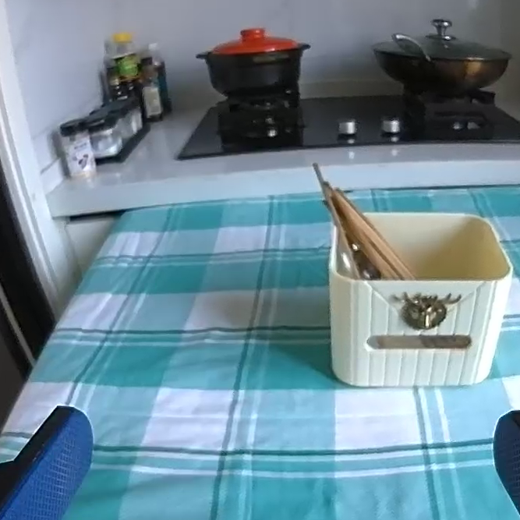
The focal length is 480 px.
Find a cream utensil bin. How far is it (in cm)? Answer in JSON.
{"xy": [430, 330], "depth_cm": 40.8}
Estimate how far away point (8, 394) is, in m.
1.029
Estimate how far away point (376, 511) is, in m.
0.342
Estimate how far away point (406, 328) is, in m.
0.410
